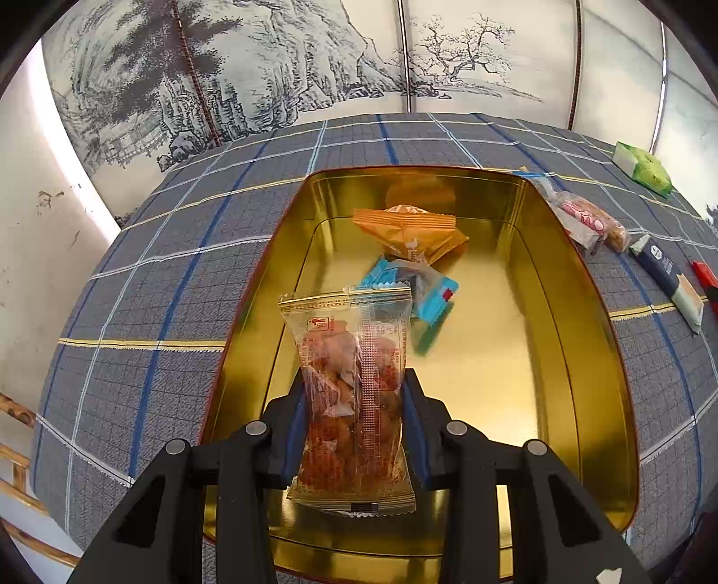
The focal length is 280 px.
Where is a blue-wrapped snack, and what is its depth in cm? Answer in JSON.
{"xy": [432, 290], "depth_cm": 14.7}
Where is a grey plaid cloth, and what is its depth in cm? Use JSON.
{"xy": [170, 280], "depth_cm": 22.0}
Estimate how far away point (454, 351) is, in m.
0.149
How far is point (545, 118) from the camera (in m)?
0.501
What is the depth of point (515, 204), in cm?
18.6
